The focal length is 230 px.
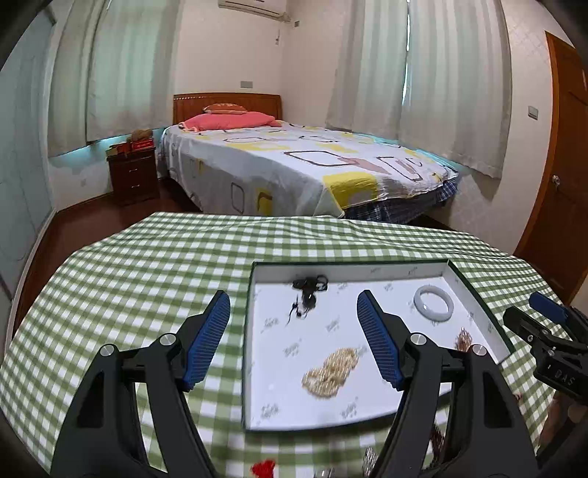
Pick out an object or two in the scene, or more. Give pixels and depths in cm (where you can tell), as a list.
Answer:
- black corded necklace (307,290)
- nightstand (132,172): 152.3 cm
- green checked table (128,294): 25.5 cm
- bed (294,165): 61.4 cm
- wooden door (566,165)
- pale jade bangle (419,308)

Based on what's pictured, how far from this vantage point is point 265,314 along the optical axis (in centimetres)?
26.0

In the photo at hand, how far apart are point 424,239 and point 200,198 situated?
1.11 m

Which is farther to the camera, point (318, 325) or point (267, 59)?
point (267, 59)

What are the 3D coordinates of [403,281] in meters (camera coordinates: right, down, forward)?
(0.174, 0.070, 0.327)

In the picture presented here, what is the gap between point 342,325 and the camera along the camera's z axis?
25.3cm

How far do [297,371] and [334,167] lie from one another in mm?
580

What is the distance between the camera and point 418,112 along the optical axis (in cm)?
135.5

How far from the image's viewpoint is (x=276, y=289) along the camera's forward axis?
0.30 m

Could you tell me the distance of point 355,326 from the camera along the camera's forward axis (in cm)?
25.3

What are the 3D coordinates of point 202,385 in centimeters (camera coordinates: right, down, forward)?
(-9.0, 14.5, 17.3)

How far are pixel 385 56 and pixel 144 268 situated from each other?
2104mm

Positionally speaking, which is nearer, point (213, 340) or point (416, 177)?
point (213, 340)

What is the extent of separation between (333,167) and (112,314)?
635mm

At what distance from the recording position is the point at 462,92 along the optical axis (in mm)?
1004

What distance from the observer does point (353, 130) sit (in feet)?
6.02

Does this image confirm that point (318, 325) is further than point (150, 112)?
No

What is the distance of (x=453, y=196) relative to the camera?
1419 millimetres
